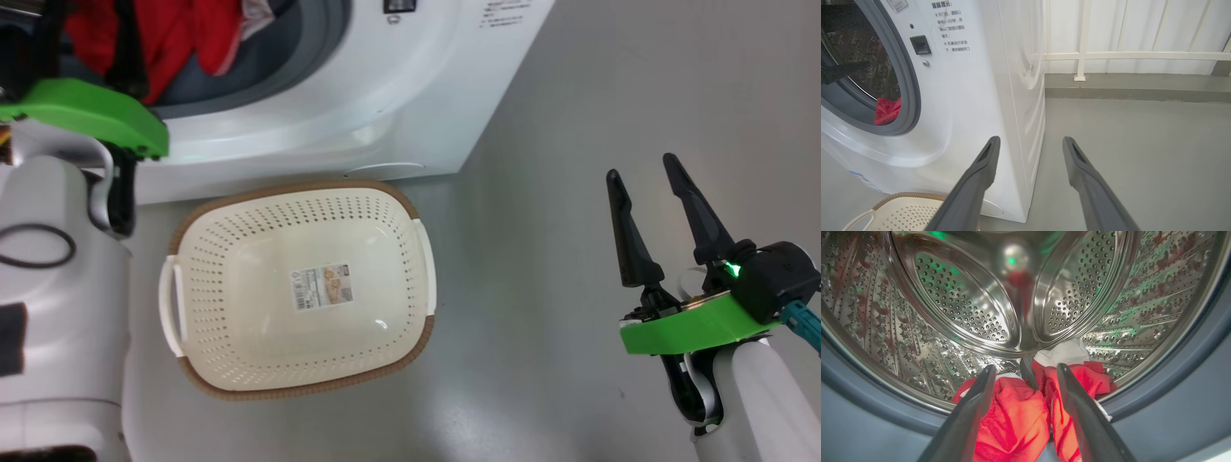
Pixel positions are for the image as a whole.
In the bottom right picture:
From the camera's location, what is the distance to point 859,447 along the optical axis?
11.7cm

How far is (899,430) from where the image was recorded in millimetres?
151

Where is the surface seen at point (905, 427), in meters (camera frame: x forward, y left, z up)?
(0.157, 0.125, -0.087)

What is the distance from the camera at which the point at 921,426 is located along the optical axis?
0.542 feet

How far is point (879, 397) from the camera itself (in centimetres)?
15.2

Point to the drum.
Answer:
(965, 304)

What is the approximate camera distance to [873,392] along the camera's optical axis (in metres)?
0.150

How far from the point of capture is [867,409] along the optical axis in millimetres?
138

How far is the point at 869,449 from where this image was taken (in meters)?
0.122

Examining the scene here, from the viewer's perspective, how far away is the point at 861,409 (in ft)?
0.438
